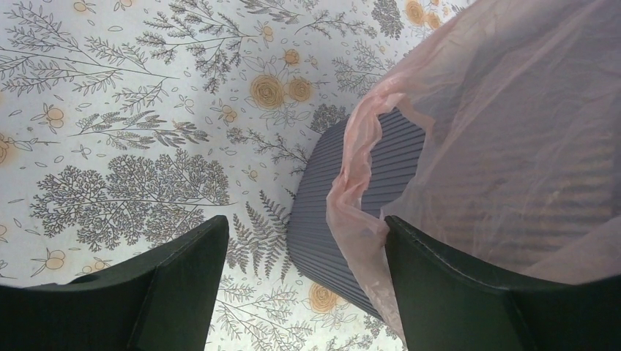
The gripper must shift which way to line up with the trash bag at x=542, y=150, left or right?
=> Right
